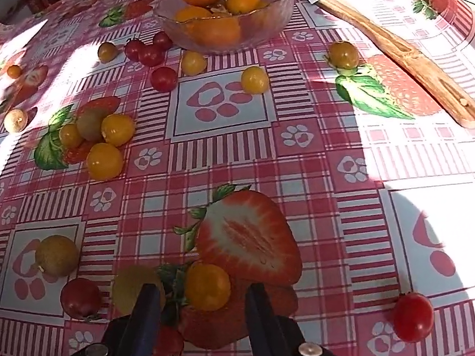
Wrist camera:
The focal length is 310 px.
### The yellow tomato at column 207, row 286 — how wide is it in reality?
2.1cm.

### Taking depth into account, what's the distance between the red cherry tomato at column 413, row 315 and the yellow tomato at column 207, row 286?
9.3cm.

